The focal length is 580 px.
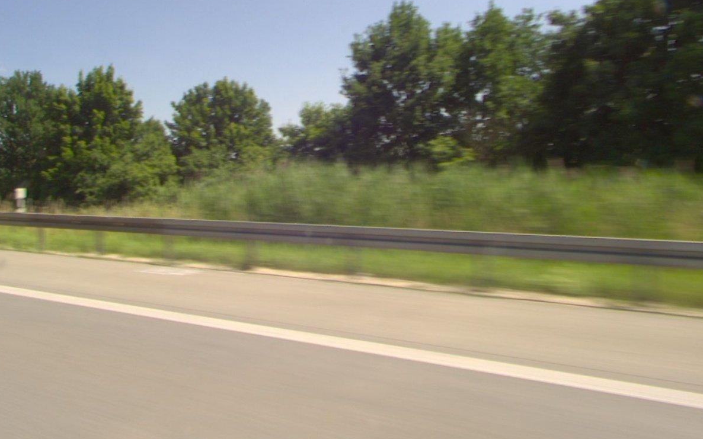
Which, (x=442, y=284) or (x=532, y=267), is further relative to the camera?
(x=532, y=267)

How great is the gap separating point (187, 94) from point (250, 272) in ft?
119

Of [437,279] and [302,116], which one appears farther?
[302,116]

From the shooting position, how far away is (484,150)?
34.6 m

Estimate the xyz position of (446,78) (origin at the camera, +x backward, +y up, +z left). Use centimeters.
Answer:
(-3250, 751, -518)

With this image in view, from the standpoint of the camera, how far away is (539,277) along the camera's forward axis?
29.8 feet

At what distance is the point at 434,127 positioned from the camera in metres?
34.6

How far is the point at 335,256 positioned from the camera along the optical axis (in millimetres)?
10898

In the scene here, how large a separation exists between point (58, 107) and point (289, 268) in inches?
1483

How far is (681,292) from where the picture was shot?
26.8 feet

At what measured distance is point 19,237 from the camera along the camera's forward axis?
47.1 ft

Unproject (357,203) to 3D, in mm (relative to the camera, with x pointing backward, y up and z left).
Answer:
(-13321, 354, -113)

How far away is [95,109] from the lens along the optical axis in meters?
42.5

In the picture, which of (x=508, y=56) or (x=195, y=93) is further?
(x=195, y=93)

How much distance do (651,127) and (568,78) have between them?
14.2 ft

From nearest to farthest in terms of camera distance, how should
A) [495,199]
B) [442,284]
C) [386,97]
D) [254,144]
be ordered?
[442,284]
[495,199]
[386,97]
[254,144]

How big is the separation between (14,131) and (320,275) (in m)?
42.3

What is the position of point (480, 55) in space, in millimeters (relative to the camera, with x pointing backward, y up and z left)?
(-34227, 9146, -7409)

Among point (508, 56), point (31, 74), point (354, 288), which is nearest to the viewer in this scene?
point (354, 288)

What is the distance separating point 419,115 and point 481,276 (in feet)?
77.9

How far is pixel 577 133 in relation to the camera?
98.2ft

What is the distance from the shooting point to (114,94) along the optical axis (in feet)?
140

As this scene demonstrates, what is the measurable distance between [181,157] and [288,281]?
3249 centimetres
